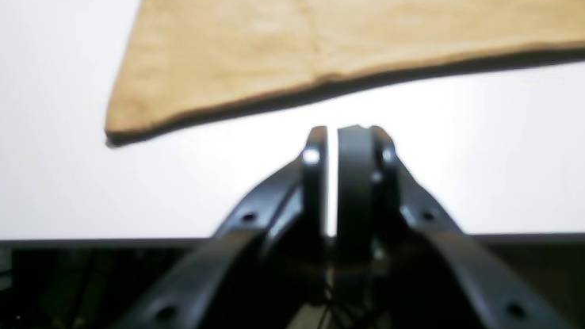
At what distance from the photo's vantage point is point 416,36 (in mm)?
214

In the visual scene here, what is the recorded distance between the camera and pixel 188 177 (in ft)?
0.64

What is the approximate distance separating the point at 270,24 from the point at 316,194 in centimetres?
15.9

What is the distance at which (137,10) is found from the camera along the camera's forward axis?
260mm

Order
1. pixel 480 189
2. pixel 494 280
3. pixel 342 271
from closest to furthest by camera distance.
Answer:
1. pixel 494 280
2. pixel 342 271
3. pixel 480 189

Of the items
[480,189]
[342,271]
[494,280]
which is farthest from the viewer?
[480,189]

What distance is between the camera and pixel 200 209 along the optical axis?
7.25 inches

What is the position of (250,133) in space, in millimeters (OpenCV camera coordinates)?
(-18, -14, 202)

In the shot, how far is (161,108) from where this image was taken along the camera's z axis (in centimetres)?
21.4

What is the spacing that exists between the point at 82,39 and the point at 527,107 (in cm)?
24.3

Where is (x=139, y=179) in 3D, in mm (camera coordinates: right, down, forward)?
(-66, 7, 199)

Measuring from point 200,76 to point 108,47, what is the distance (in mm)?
69

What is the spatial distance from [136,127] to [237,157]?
51 millimetres

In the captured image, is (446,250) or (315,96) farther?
(315,96)

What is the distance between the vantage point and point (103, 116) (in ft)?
0.74

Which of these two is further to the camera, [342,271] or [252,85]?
[252,85]

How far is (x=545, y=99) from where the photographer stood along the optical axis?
184 millimetres

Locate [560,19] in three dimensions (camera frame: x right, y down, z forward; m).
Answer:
(0.135, -0.073, 0.204)

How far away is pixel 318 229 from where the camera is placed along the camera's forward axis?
0.10m

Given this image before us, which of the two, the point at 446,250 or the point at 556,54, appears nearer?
the point at 446,250

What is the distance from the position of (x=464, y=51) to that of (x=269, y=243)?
16.2 centimetres

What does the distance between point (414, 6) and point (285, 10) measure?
0.229 feet

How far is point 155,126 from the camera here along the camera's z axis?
0.21 metres
